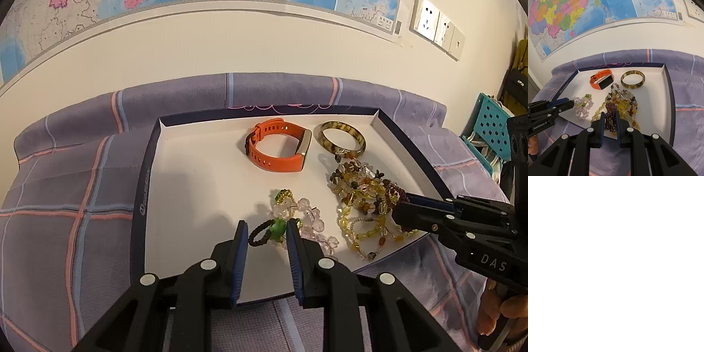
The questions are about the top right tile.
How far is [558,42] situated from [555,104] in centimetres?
37.2

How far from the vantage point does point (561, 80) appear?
0.336 metres

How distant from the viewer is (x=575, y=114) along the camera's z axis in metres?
0.172

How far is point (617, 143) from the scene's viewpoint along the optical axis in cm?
11.2

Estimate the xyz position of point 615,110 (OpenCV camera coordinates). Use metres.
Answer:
(0.000, 0.033, 0.121)

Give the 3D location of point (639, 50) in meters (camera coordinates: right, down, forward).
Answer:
(0.078, -0.125, 0.249)

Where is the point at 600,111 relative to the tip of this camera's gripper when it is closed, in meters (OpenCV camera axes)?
(-0.022, 0.002, 0.036)

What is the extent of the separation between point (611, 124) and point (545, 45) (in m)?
0.621

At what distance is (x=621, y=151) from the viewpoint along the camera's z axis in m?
0.100

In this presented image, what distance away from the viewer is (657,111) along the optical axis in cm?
13.3

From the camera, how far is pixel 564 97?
8.78 inches

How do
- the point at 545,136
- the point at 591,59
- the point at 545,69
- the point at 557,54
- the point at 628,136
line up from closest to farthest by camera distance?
the point at 628,136
the point at 545,136
the point at 591,59
the point at 557,54
the point at 545,69

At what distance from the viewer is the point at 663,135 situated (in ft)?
0.320

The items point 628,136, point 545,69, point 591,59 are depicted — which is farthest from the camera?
point 545,69

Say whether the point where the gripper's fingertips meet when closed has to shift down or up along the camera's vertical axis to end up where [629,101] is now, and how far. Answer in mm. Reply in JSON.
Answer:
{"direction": "up", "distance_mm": 21}

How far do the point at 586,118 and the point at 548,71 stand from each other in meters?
0.731

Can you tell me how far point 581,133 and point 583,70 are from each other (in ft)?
0.846

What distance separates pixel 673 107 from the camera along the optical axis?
0.333 feet

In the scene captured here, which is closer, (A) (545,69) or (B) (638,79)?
(B) (638,79)

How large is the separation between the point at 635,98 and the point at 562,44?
1.448 feet

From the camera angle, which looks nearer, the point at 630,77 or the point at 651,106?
the point at 651,106

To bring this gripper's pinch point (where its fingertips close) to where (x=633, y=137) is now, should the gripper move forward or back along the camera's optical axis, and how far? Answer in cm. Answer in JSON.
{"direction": "back", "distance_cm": 6.1}

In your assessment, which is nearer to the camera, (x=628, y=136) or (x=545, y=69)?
(x=628, y=136)

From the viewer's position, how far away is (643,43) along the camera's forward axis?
0.237 meters

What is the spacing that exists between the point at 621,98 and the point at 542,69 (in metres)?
0.890

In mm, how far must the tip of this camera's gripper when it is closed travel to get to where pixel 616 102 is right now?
33

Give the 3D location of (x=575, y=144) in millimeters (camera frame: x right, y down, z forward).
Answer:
(-37, 53, 58)
